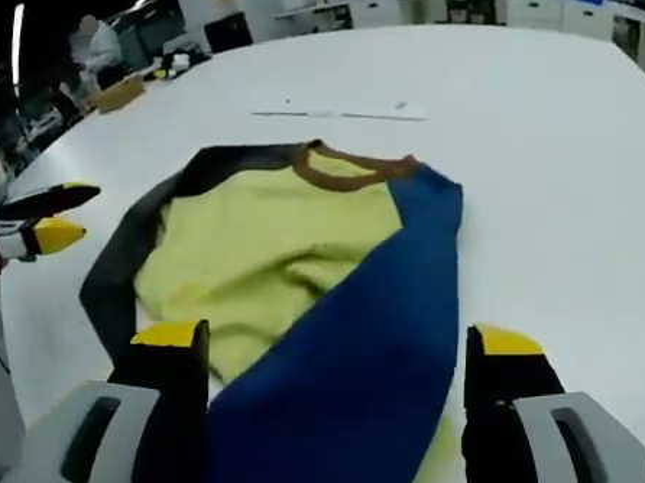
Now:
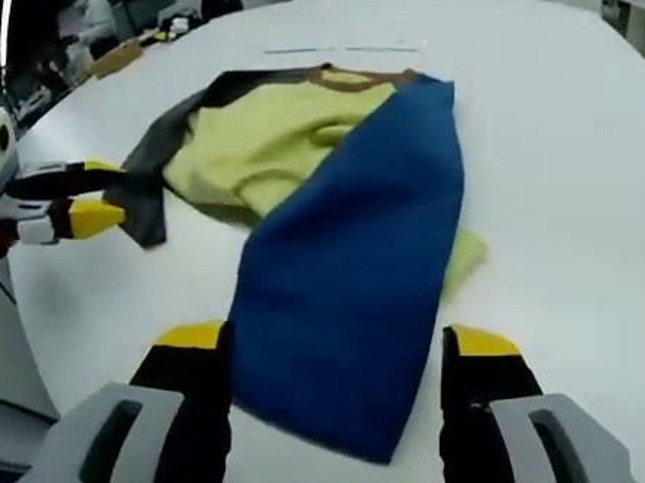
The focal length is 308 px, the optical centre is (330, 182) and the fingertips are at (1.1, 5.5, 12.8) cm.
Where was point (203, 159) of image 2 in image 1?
[167, 285]
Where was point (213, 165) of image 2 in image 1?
[175, 298]
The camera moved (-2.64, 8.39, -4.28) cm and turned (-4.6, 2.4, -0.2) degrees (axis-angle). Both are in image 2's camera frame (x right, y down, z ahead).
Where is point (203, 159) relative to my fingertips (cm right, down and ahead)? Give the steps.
Match in image 1: (167, 285)
Lens distortion: too large to triangulate
Depth by eye ~ 24.8 cm
Right of the camera ~ -10.9 cm
Down from the camera ~ -2.0 cm
From the fingertips = (right, down, depth) - fingertips = (-10.9, -2.0, 24.8) - (1.1, 5.5, 12.8) = (-12.0, -7.5, 12.0) cm
Would closing now pinch that exact spot? no
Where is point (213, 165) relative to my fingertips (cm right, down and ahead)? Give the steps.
Match in image 1: (175, 298)
Lens distortion: too large to triangulate
Depth by eye ~ 23.6 cm
Right of the camera ~ -9.5 cm
Down from the camera ~ -1.4 cm
From the fingertips = (right, down, depth) - fingertips = (-9.5, -1.4, 23.6) - (1.1, 5.5, 12.8) = (-10.6, -6.9, 10.8) cm
Would closing now pinch that exact spot? no
